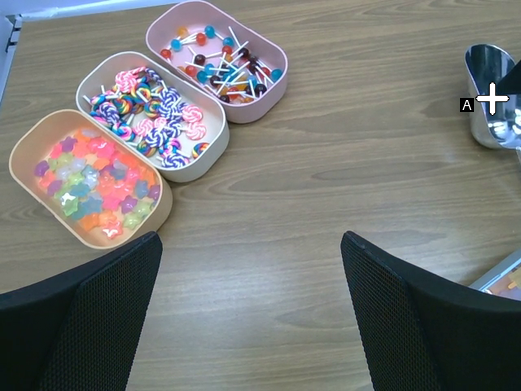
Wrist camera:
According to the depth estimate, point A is 34 cm from the camera.
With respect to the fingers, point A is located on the right.
